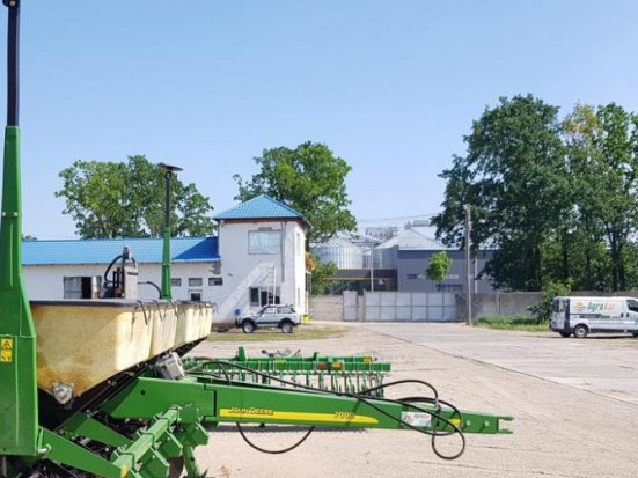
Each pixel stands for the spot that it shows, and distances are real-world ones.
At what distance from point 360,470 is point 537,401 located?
7045mm

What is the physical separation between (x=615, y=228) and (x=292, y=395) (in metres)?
60.8

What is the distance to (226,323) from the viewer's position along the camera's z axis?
4167 centimetres

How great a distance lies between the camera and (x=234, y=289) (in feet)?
144

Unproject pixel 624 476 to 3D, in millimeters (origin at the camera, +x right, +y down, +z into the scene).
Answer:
(3260, 2558, 8435)

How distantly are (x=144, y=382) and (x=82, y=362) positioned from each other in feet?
4.50

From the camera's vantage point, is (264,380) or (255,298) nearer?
(264,380)

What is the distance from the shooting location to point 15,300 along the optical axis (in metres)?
3.93

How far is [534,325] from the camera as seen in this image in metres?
48.5

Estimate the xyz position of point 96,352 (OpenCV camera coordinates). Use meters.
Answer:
(-1.29, 0.66, 4.29)

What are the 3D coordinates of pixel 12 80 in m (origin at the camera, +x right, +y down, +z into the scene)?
(-1.69, -0.87, 4.08)

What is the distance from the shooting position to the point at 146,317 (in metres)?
4.89

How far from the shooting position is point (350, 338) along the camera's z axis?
35050 mm

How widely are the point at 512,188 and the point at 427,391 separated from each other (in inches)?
1897

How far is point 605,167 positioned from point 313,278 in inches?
995

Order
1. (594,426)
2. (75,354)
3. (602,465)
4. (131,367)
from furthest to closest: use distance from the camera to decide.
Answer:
1. (594,426)
2. (602,465)
3. (131,367)
4. (75,354)

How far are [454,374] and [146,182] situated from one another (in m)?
55.6

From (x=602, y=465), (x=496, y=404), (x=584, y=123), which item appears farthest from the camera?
(x=584, y=123)

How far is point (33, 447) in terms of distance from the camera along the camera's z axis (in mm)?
3972

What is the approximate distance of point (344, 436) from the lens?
34.0 feet

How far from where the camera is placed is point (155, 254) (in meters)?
45.3

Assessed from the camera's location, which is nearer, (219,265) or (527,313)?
(219,265)

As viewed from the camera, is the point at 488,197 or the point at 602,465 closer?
the point at 602,465
